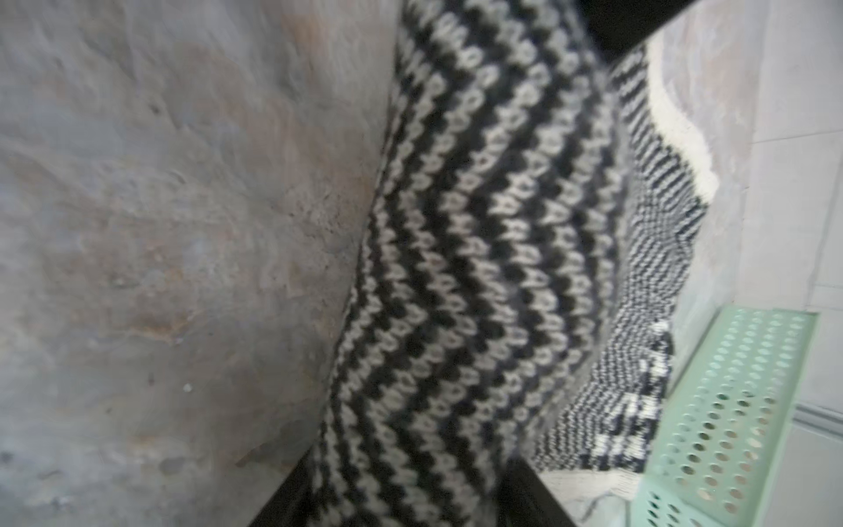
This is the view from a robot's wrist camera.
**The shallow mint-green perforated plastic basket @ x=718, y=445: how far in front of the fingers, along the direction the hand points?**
4.6 inches.

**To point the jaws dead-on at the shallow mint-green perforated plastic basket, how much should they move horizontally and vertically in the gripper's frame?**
Right 11.1 inches; down 6.7 inches.

